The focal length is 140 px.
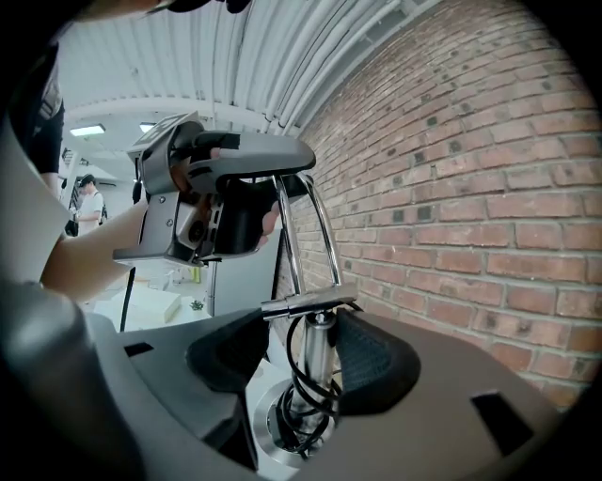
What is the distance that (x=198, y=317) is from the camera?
1.868ft

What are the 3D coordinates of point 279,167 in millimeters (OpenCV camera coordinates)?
(-18, -58, 108)

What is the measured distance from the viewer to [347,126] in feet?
2.209

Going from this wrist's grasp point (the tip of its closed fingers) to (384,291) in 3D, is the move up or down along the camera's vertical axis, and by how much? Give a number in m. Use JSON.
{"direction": "down", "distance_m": 0.110}

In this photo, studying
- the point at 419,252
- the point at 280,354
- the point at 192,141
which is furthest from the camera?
the point at 280,354

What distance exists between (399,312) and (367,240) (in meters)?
0.262

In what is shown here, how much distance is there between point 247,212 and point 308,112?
76.35 inches

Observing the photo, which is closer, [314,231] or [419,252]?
[419,252]

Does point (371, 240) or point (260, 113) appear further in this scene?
point (260, 113)

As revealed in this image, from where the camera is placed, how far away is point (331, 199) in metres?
0.733

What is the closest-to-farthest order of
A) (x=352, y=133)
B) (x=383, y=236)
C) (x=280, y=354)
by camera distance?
(x=383, y=236) < (x=352, y=133) < (x=280, y=354)

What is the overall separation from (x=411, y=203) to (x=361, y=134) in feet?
1.496

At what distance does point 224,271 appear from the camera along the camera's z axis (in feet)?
3.482

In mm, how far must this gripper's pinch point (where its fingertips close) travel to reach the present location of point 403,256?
386

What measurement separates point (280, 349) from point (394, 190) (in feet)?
4.472

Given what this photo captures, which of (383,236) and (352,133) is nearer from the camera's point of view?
(383,236)

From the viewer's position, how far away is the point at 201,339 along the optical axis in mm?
45

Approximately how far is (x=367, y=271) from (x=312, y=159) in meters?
0.454

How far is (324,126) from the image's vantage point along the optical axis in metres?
0.950

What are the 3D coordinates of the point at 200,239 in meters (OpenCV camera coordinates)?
(-0.085, 0.000, 0.105)

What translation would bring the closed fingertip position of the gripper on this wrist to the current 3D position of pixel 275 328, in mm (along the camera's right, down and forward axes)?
(-249, 808, 1115)

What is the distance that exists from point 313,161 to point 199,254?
0.442ft

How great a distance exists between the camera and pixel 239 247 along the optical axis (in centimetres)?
13.5

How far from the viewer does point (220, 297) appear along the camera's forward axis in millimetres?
1041

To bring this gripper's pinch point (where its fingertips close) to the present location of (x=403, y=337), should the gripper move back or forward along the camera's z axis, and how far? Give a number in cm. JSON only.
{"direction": "back", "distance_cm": 5.9}

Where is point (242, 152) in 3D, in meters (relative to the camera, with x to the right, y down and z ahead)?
(-0.044, -0.064, 0.092)

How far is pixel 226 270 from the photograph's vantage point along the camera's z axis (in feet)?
3.510
